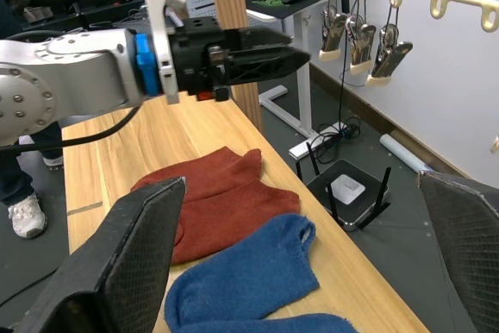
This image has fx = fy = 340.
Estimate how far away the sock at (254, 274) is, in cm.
32.5
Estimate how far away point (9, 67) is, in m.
0.21
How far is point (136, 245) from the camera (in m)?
0.07
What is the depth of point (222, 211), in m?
0.42
